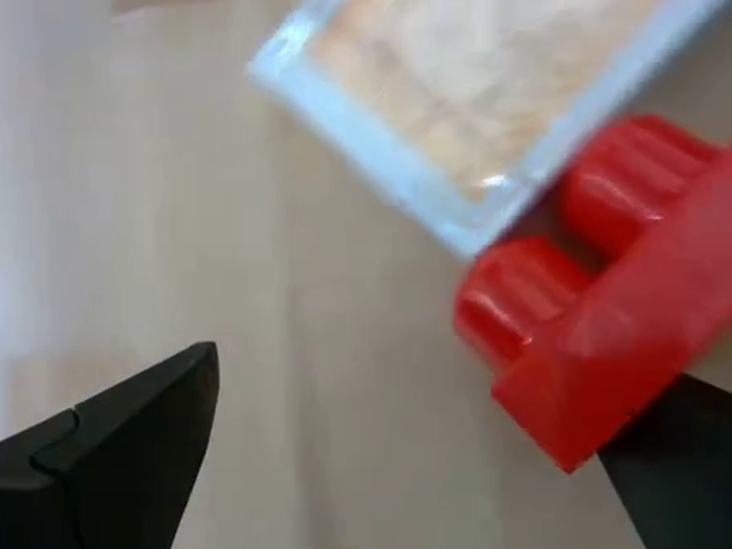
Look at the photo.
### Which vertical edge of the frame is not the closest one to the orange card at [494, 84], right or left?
Left

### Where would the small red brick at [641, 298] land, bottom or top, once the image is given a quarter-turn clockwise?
Bottom

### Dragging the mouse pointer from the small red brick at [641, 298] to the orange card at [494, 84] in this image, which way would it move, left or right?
Left

